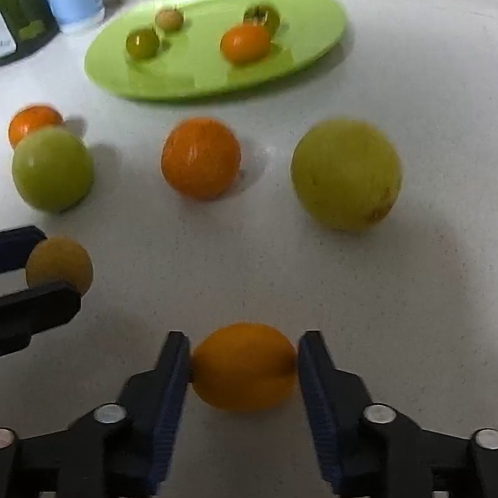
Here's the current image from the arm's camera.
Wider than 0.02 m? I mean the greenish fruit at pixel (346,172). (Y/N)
Y
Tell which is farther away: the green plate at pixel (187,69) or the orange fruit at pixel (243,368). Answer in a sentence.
Out of the green plate at pixel (187,69) and the orange fruit at pixel (243,368), the one further from the camera is the green plate.
